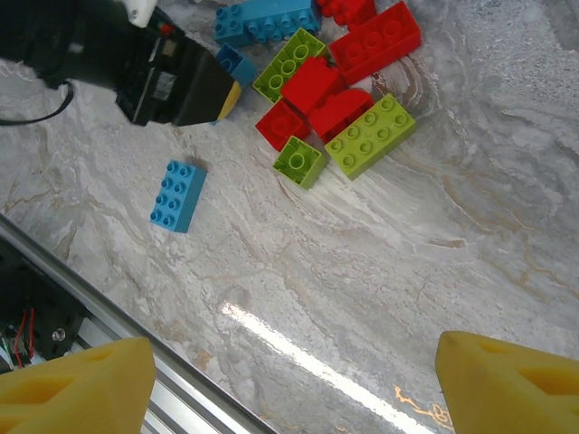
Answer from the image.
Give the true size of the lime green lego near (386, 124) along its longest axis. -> 6.2 cm
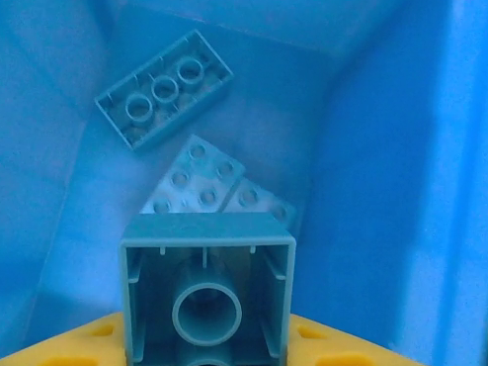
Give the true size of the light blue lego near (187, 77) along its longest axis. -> 6.4 cm
